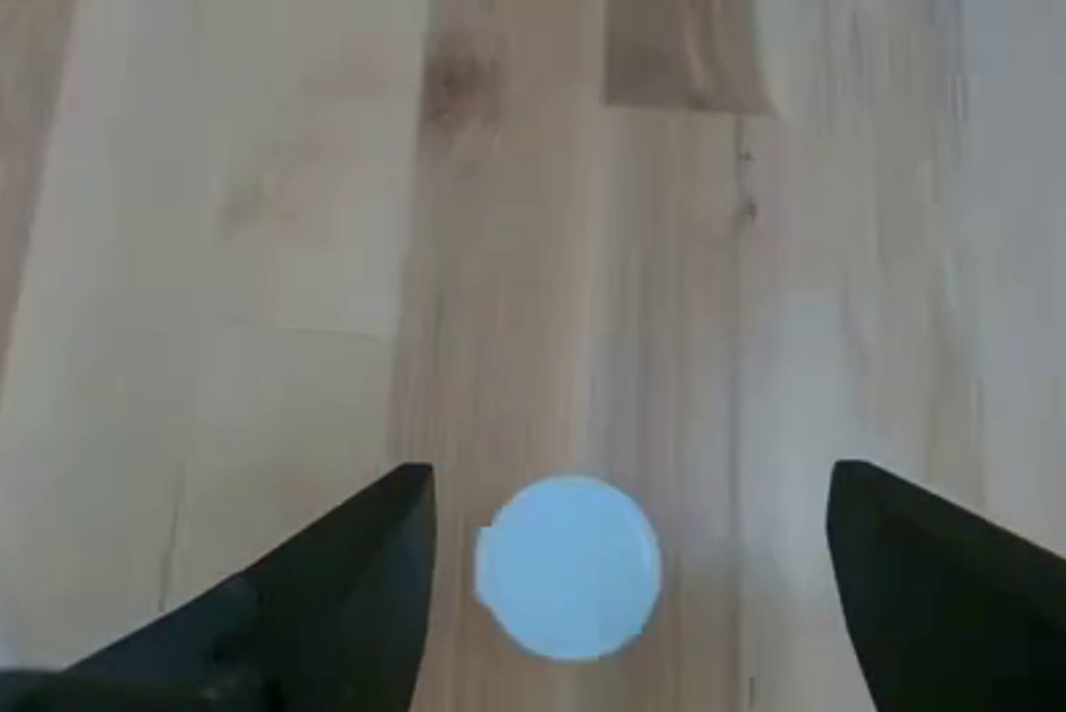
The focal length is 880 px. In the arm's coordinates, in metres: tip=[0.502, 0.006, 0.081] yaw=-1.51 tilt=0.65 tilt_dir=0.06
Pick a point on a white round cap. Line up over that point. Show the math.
White round cap: pixel (570, 554)
Spot straight below the gripper: (590, 512)
Error right in the image ~ -0.003 m
Error up in the image ~ -0.006 m
Image right, in the arm's axes = (cos(yaw), sin(yaw)) = (cos(-1.51), sin(-1.51)) = (0.061, -0.998)
Image up, in the arm's axes = (-sin(yaw), cos(yaw)) = (0.998, 0.061)
Move = error right * image right + error up * image up = -0.003 * (0.061, -0.998) + (-0.006) * (0.998, 0.061) = (-0.006, 0.003) m
Goal = tip + move = (0.502, 0.006) + (-0.006, 0.003) = (0.496, 0.009) m
Length of the move = sqrt((-0.006)**2 + 0.003**2) = 0.007 m
Lined up before the move (within 0.02 m)? 0.007 < 0.02, so yes
